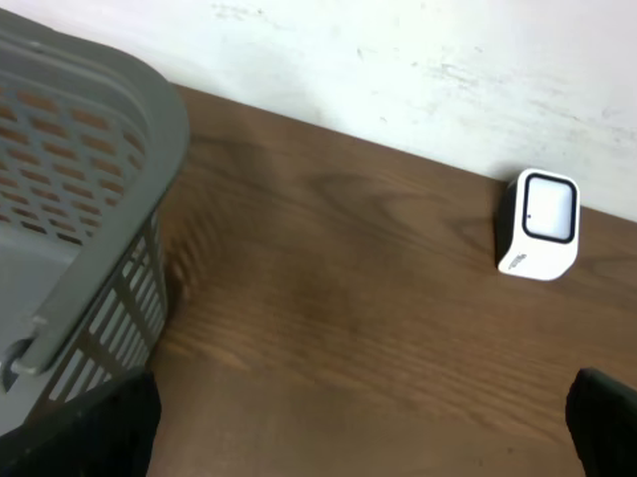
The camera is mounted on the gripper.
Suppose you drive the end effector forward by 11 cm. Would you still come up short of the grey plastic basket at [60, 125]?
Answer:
yes
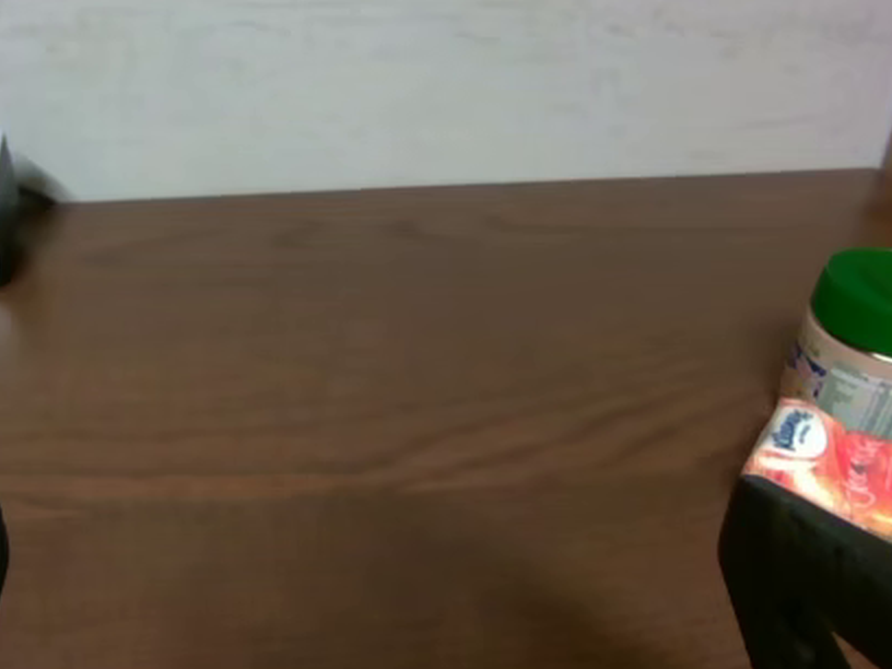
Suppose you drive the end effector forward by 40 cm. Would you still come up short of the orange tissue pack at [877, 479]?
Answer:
no
